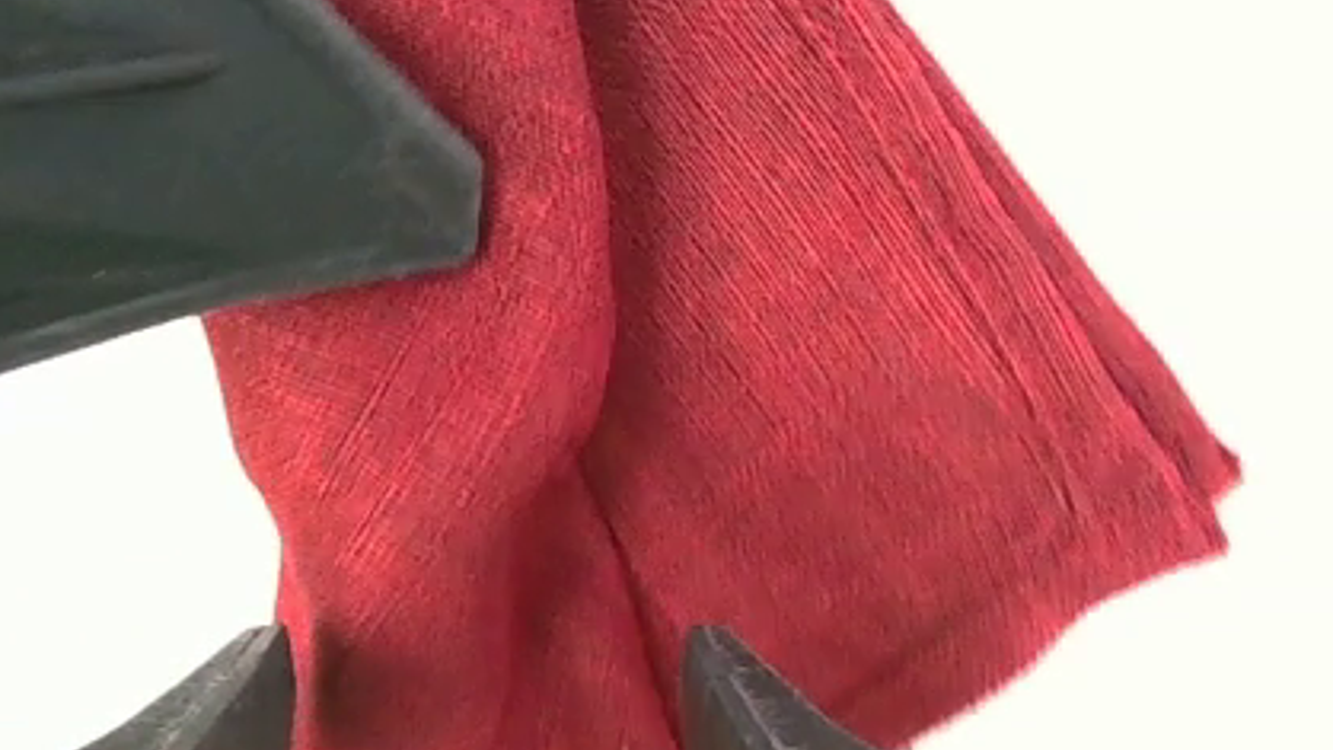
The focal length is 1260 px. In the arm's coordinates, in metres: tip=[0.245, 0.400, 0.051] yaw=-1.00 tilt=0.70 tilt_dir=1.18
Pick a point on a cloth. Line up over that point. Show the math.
Cloth: at (770, 371)
Where the gripper would land: (557, 594)
Gap right in the picture ≈ 0.024 m
Gap up in the picture ≈ 0.030 m
Picture right, in the arm's axes = (cos(yaw), sin(yaw)) = (cos(-1.00), sin(-1.00)) = (0.540, -0.841)
Picture up, in the arm's axes = (-sin(yaw), cos(yaw)) = (0.841, 0.540)
Move = gap right × picture right + gap up × picture up = 0.024 × (0.540, -0.841) + 0.030 × (0.841, 0.540) = (0.038, -0.004) m
New position = tip + move = (0.245, 0.400) + (0.038, -0.004) = (0.283, 0.396) m
Distance to move = √(0.038² + (-0.004)²) = 0.038 m
Lined up already (within 0.02 m)? 0.038 ≥ 0.02, so no
